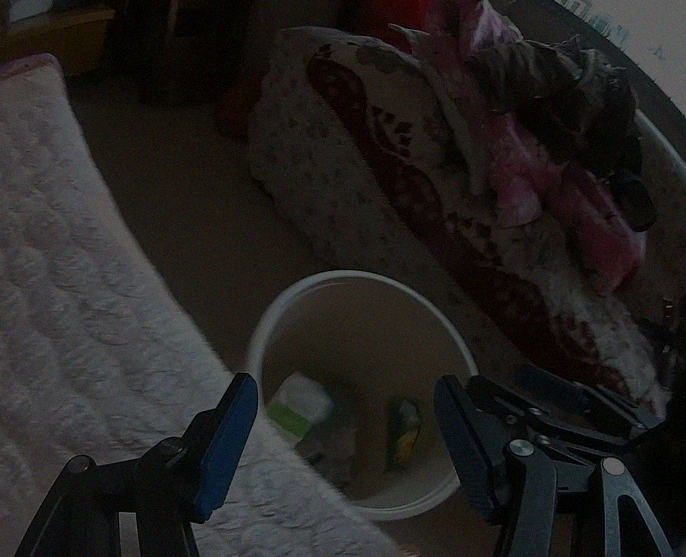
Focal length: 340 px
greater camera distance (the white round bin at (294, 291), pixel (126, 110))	pixel (126, 110)
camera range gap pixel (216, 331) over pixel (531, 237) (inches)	5.0
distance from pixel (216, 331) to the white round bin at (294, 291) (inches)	16.6
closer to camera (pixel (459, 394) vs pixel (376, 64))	pixel (459, 394)
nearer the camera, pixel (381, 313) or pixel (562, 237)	pixel (381, 313)
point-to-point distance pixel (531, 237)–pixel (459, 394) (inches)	22.3
